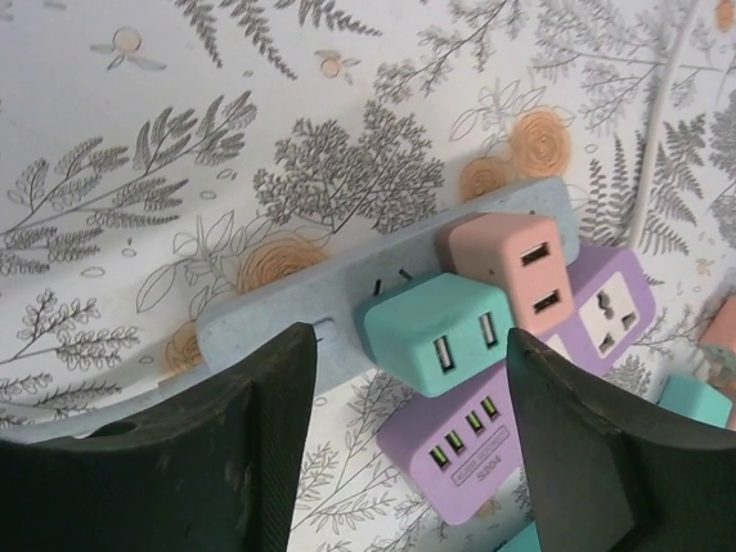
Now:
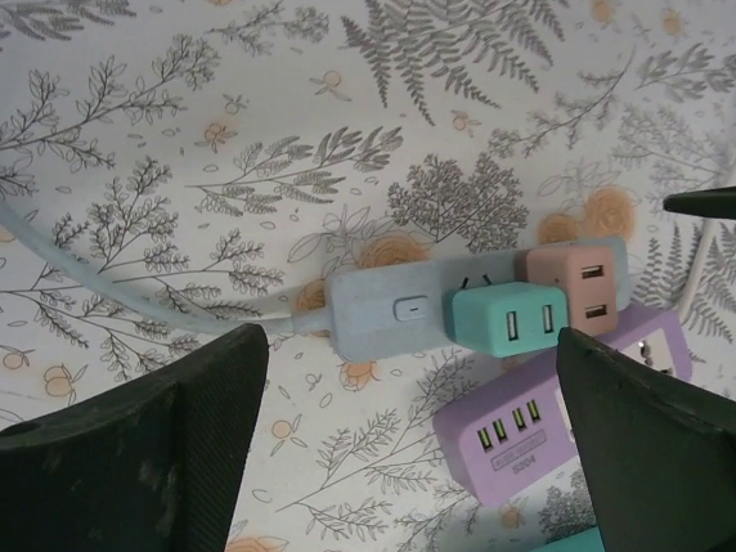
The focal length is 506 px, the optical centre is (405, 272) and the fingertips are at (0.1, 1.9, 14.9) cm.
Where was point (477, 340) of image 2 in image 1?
[405, 375]
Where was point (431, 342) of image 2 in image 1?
[350, 371]
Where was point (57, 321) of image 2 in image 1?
out of view
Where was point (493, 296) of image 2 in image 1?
[415, 319]
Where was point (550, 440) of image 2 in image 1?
[513, 433]
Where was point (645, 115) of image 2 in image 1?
[565, 6]
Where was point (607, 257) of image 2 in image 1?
[551, 231]
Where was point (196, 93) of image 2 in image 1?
out of view
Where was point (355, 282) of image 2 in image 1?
[231, 328]
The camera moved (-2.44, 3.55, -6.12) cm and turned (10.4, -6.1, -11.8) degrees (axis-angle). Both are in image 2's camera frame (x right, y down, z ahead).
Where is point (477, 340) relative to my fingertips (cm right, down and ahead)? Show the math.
In image 1: (405, 375)
Lens distortion: small
With the camera's turn undone = (405, 375) rotated by (-10.4, 6.1, 11.8) degrees = (428, 479)
Parallax in y = 479 - 340 = 139 px
Pixels from centre = 479 - 272 = 207 px
Depth = (focal length * move down - pixels from centre * move ahead) / parallax = (506 * 3.55 - 207 * (-6.12)) / 139 = (1796.3 - (-1266.84)) / 139 = 3063.14 / 139 = 22.0 cm
Right of the camera = (x - centre x) * depth / focal length = (477 - 405) * 22.0 / 506 = 3.1 cm
Down from the camera = (y - centre y) * depth / focal length = (340 - 272) * 22.0 / 506 = 3.0 cm
From the fingertips = (right, down, depth) - fingertips = (3.1, 3.0, 22.0) - (0.1, 1.9, 14.9) = (3.0, 1.1, 7.1) cm
Would the fingertips close on that exact spot? no
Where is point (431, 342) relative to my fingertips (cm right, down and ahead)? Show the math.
In image 1: (350, 371)
Lens distortion: small
With the camera's turn undone = (350, 371) rotated by (-10.4, 6.1, 11.8) degrees = (373, 461)
Parallax in y = 461 - 342 = 119 px
Pixels from centre = 461 - 272 = 189 px
Depth = (focal length * move down - pixels from centre * move ahead) / parallax = (506 * 3.55 - 189 * (-6.12)) / 119 = (1796.3 - (-1156.68)) / 119 = 2952.98 / 119 = 24.8 cm
Right of the camera = (x - centre x) * depth / focal length = (431 - 405) * 24.8 / 506 = 1.3 cm
Down from the camera = (y - centre y) * depth / focal length = (342 - 272) * 24.8 / 506 = 3.4 cm
From the fingertips = (right, down, depth) - fingertips = (1.3, 3.4, 24.8) - (0.1, 1.9, 14.9) = (1.2, 1.5, 9.9) cm
Would the fingertips close on that exact spot? no
